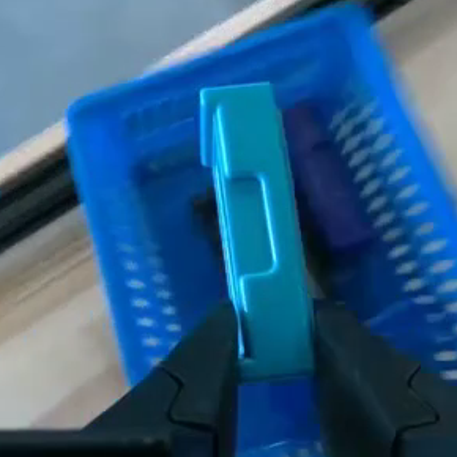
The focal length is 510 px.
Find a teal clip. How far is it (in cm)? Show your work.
Position in the image: (248, 227)
Opposite edges: (233, 85), (284, 375)
Size in pixels = √((284 − 233)² + (375 − 85)²) = 294 px
Physical size ≈ 6.0 cm
Depth = focal length × physical size ÷ size in pixels = 510 × 6.0 ÷ 294 = 10.4 cm
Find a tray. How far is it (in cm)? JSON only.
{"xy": [125, 131], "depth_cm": 20.4}
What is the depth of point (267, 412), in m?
0.201
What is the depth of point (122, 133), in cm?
20.3
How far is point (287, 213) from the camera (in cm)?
10.4
